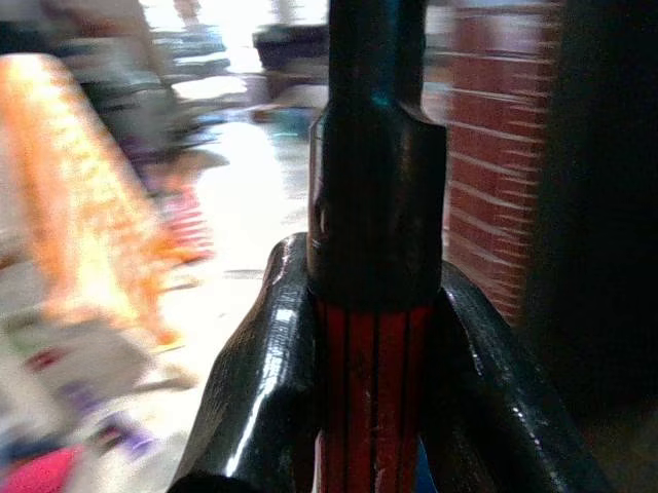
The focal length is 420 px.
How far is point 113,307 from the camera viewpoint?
40.13 inches

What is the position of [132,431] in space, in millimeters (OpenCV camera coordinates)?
(-510, 474, 1057)

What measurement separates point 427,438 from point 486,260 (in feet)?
2.206

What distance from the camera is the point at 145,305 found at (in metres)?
1.113

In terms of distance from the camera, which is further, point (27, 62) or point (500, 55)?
point (27, 62)

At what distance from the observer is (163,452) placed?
3.269 ft

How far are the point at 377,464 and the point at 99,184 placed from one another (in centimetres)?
113.6

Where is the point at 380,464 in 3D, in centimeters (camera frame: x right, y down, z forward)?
(0.9, 3.9, 7.5)

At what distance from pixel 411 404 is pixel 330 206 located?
3.7 centimetres

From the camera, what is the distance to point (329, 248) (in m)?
0.064

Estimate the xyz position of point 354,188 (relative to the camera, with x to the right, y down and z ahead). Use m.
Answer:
(0.003, -0.008, 0.060)

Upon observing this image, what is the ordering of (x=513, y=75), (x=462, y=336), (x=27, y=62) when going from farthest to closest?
(x=27, y=62) → (x=513, y=75) → (x=462, y=336)

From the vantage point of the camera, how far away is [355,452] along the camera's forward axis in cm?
7.4

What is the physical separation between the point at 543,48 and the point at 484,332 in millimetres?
538

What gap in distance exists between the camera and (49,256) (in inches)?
37.72

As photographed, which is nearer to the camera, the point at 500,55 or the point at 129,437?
the point at 500,55

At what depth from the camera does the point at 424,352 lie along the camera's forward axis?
69 millimetres

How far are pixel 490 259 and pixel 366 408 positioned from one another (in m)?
0.665

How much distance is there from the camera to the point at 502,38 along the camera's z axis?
529 mm

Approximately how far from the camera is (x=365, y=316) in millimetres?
65

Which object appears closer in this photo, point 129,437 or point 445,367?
point 445,367

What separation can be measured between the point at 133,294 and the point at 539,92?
3.305 ft

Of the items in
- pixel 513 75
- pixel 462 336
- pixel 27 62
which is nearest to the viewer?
pixel 462 336
